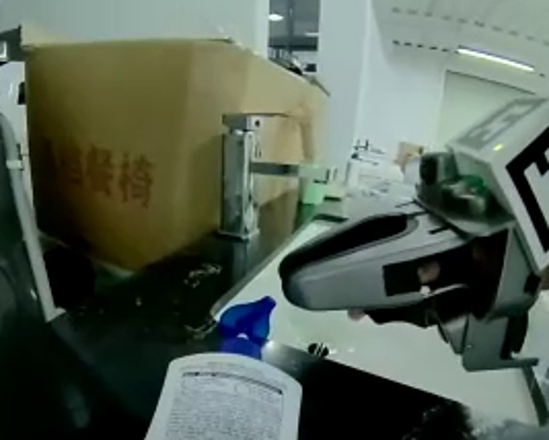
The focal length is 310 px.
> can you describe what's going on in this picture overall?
it's an indoor spot with a dark glossy counter, a metal tap and a big cardboard box behind it. a white bottle with a blue spray top stands in the foreground, and a grey gripper reaches in from the right. the walls are pale and there's a bright strip light up on the ceiling.
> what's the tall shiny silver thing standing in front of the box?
a faucet
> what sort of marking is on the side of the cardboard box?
it has large reddish-brown chinese characters printed on it.
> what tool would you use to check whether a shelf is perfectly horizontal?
a spirit level
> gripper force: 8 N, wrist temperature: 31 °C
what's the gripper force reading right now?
8 N
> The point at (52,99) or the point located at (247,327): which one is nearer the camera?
the point located at (247,327)
